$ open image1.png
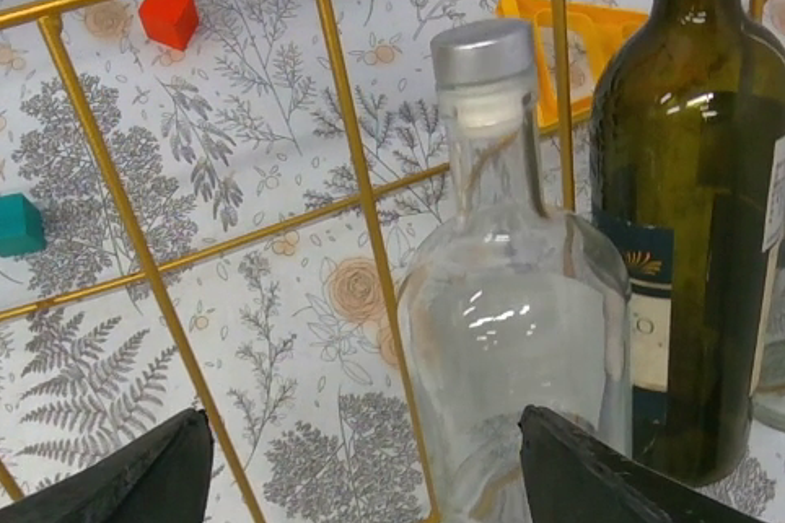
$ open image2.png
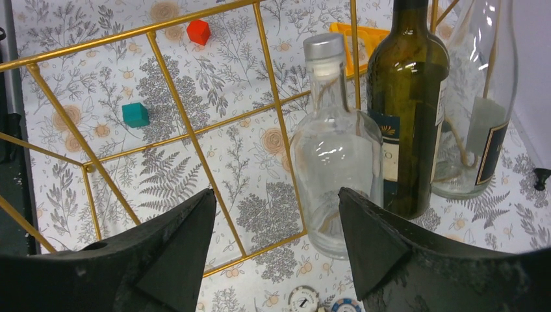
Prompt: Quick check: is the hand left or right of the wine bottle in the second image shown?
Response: left

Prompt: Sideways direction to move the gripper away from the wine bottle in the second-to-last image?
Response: left

